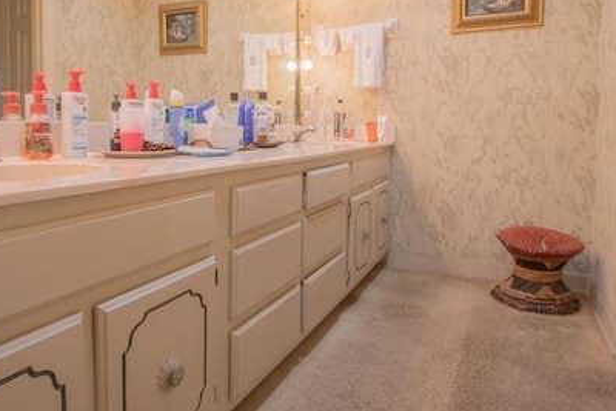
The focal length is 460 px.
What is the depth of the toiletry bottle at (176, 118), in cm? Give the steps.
Edge pixels: (175, 89), (177, 146)
True size ≈ 19.7 cm
Apparent size = √((177 − 175)² + (146 − 89)²) = 57 px
Distance from the camera = focal length × true size / apparent size = 460 × 19.7 / 57 = 159.0 cm
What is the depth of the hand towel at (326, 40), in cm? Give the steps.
Edge pixels: (326, 27), (326, 56)
True size ≈ 16.7 cm
Apparent size = 56 − 27 = 29 px
Distance from the camera = focal length × true size / apparent size = 460 × 16.7 / 29 = 264.9 cm
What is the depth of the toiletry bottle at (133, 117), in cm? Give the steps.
Edge pixels: (132, 82), (131, 152)
True size ≈ 20.3 cm
Apparent size = √((132 − 131)² + (152 − 82)²) = 70 px
Distance from the camera = focal length × true size / apparent size = 460 × 20.3 / 70 = 133.4 cm
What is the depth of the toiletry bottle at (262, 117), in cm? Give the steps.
Edge pixels: (262, 91), (262, 144)
True size ≈ 22.0 cm
Apparent size = 144 − 91 = 53 px
Distance from the camera = focal length × true size / apparent size = 460 × 22.0 / 53 = 190.9 cm
